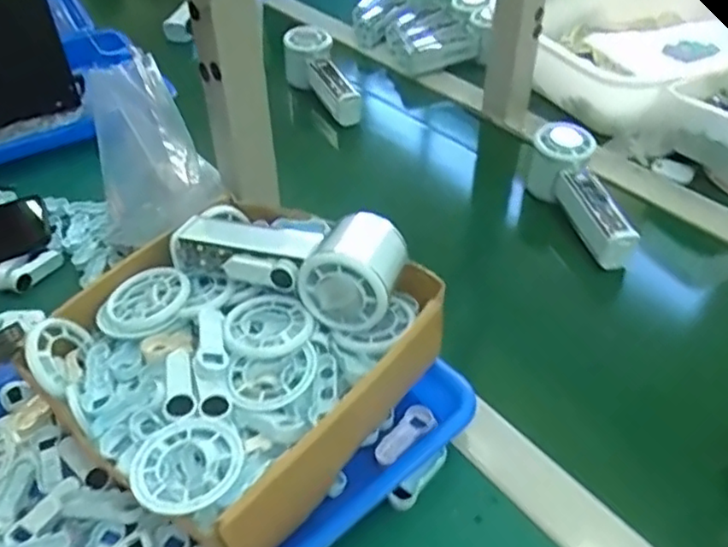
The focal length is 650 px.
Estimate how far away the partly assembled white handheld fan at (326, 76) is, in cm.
78.7
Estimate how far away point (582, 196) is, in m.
0.576
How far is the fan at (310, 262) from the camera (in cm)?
43.3
